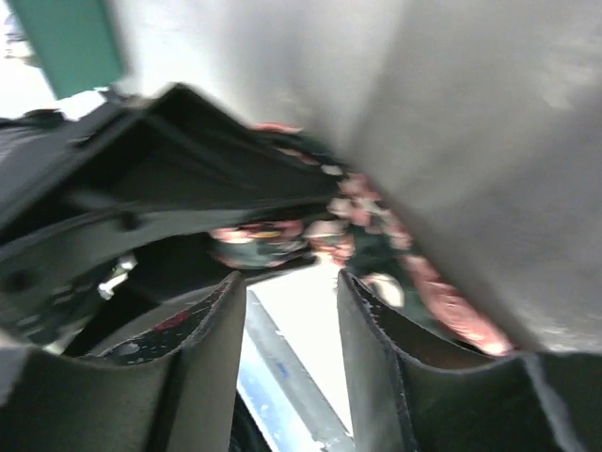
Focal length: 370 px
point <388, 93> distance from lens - 12 centimeters
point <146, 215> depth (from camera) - 11 centimeters
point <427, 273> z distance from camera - 13 centimeters
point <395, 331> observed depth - 9 centimeters
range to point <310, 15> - 13 centimeters
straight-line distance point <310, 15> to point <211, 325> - 11 centimeters
